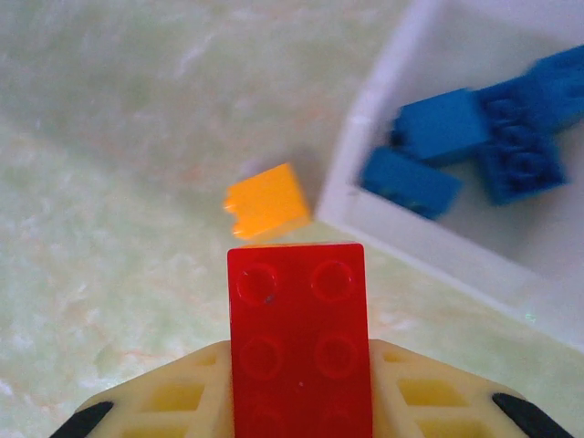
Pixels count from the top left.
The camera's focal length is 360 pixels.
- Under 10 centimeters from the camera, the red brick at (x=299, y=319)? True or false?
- True.
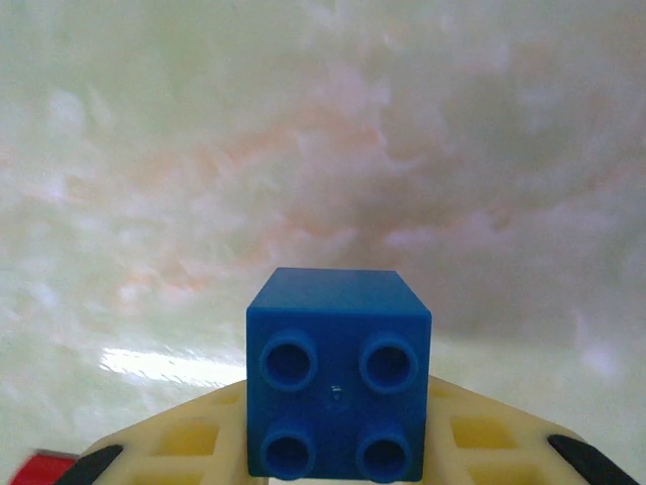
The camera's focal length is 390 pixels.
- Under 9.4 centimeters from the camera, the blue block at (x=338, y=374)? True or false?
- True.
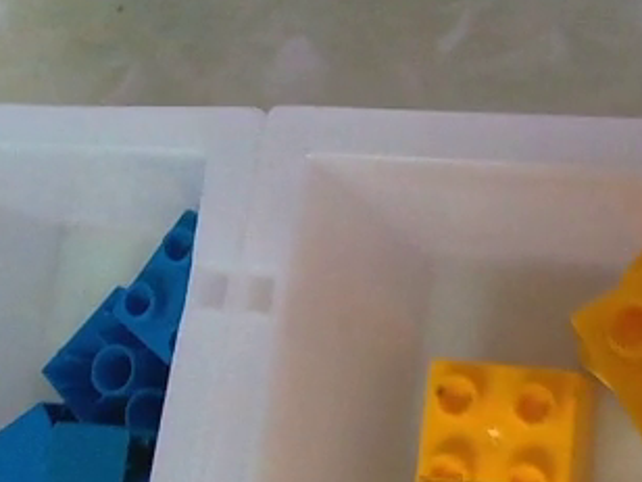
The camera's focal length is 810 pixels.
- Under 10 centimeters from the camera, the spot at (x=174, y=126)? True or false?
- False.
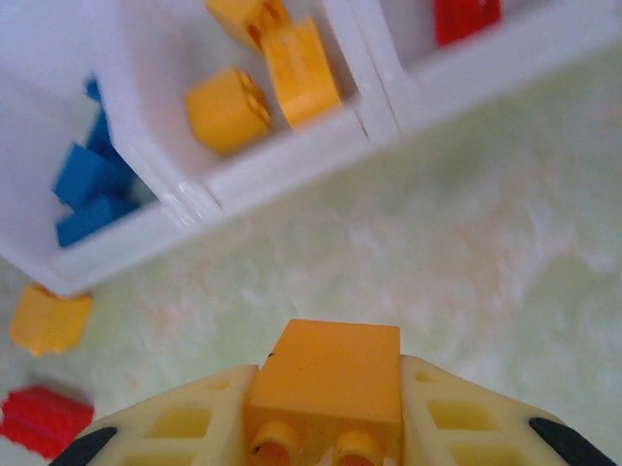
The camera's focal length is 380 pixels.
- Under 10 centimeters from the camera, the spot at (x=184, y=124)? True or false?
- False.
